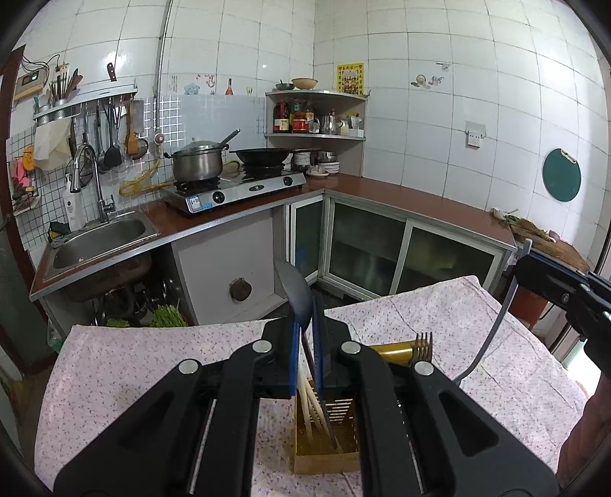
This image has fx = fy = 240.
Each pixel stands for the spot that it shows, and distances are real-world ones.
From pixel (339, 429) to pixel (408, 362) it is 15.0 centimeters.
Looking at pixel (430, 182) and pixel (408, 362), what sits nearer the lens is pixel (408, 362).
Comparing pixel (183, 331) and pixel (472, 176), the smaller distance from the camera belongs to pixel (183, 331).
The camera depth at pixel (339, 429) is 23.5 centimeters.
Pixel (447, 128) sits 122.6 centimeters from the camera.
